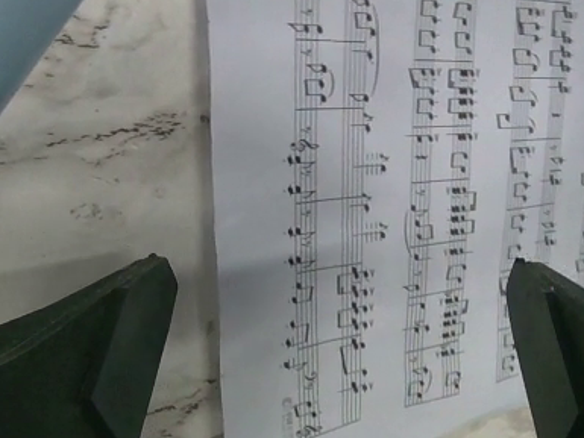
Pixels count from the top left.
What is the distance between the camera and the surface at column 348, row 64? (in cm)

The camera is 17.3 centimeters from the surface at column 348, row 64.

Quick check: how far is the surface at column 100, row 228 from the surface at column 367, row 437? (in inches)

Roughly 4.6 inches.

